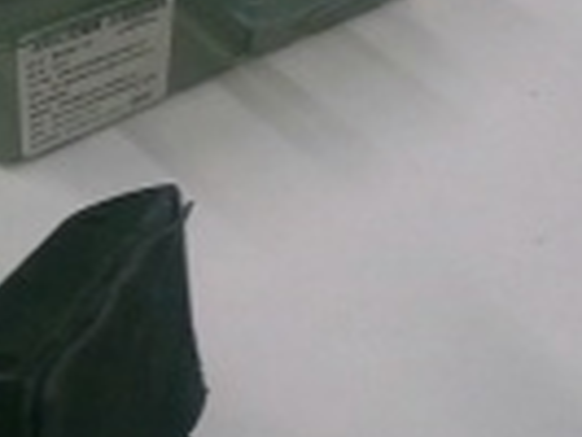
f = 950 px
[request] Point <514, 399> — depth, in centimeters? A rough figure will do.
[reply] Somewhere near 18 cm.
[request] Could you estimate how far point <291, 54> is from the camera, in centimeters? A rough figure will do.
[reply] That's 24 cm.
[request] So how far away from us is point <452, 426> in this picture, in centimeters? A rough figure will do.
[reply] The camera is 17 cm from point <452, 426>.
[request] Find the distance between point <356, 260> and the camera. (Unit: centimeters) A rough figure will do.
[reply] The camera is 20 cm from point <356, 260>.
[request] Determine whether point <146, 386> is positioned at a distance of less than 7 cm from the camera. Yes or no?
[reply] no
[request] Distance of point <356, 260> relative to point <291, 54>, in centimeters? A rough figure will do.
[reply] I get 7 cm.
